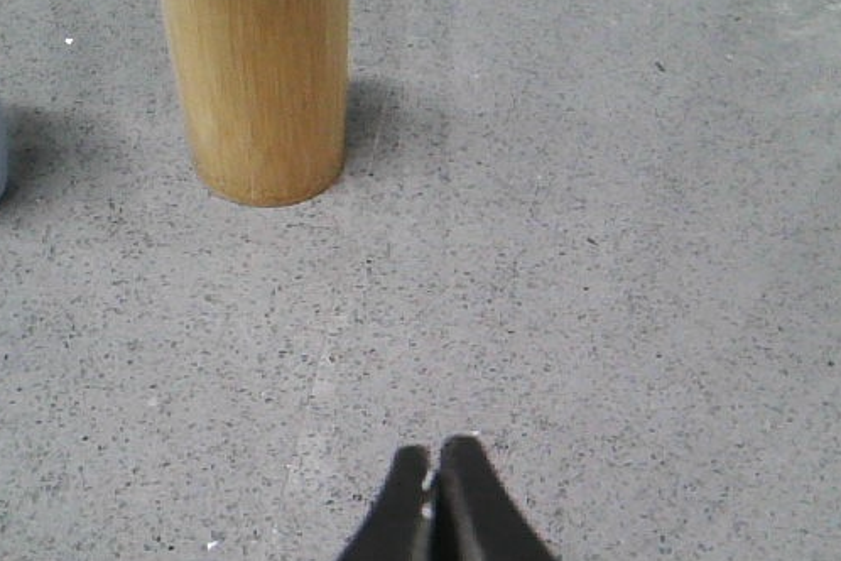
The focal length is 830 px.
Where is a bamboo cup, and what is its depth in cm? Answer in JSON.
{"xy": [292, 0], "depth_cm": 34.5}
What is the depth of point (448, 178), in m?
0.448
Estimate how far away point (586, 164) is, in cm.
46.8
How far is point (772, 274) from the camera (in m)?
0.425
